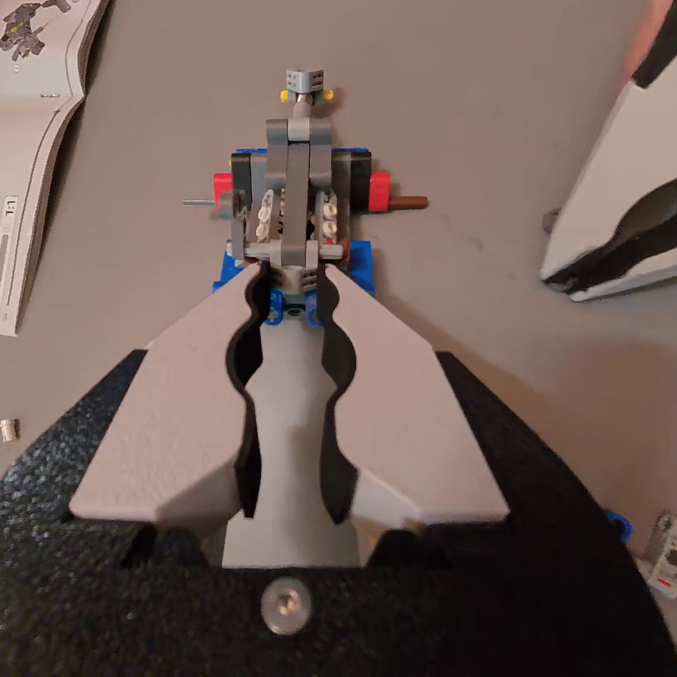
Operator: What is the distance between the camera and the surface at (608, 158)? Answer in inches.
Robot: About 5.1in
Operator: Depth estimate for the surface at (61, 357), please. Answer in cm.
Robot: About 18.7cm
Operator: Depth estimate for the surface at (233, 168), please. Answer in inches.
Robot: About 6.4in
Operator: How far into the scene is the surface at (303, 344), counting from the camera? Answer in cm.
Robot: About 17.6cm
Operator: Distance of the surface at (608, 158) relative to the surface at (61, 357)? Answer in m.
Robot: About 0.225m
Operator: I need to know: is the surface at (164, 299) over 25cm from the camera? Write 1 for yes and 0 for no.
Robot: 0
